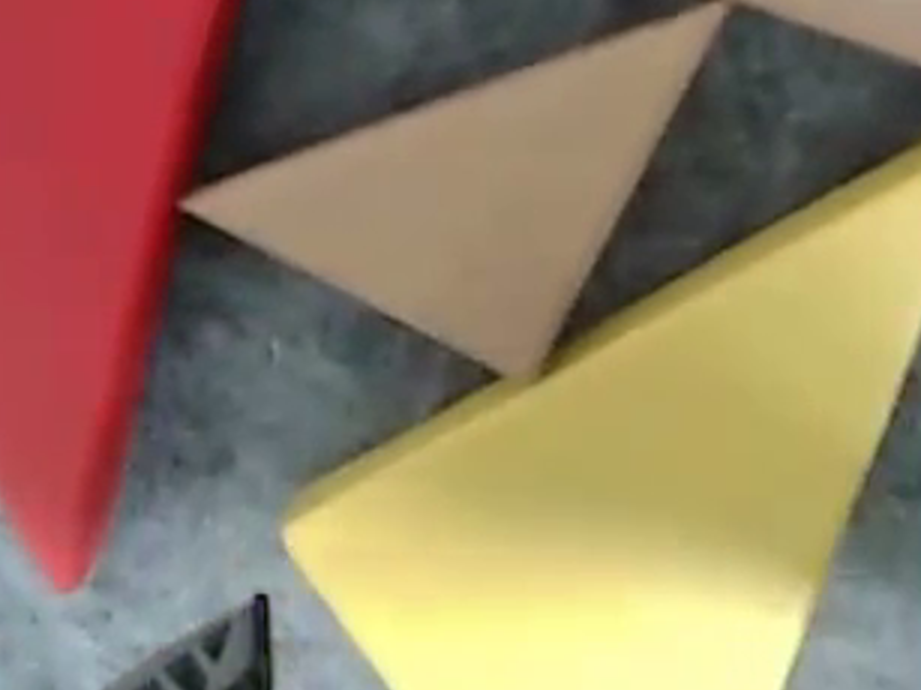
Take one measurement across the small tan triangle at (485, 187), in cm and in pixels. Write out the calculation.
Physical size ≈ 2.5 cm
Edge pixels: (450, 93), (548, 351)
Apparent size = sqrt((548 - 450)^2 + (351 - 93)^2) = 276 px
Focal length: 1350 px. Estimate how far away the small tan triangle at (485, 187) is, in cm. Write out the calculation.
Depth = focal length * physical size / apparent size = 1350 * 2.5 / 276 = 12.2 cm
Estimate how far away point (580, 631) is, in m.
0.14
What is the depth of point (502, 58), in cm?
12.2
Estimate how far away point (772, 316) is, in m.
0.12
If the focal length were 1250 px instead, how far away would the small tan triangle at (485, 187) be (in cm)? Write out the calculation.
Depth = focal length * physical size / apparent size = 1250 * 2.5 / 276 = 11.3 cm
